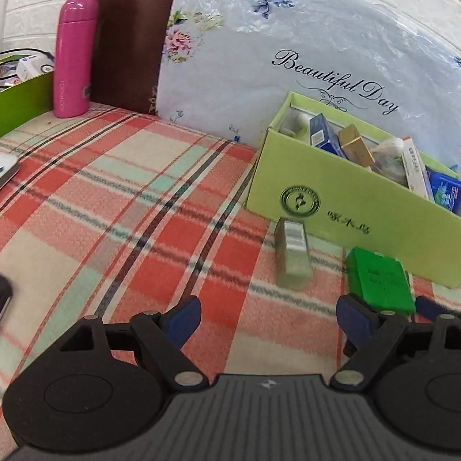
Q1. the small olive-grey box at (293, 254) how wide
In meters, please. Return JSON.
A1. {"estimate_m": 0.028}

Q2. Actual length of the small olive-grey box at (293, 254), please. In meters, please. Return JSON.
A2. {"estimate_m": 0.059}

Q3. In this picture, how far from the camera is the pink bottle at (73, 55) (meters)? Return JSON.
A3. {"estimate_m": 0.249}

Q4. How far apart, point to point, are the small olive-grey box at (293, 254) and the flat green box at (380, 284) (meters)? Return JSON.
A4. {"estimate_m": 0.084}

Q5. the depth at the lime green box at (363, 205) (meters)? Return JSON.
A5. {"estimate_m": 0.229}

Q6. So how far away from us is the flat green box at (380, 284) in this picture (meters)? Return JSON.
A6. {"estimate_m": 0.222}

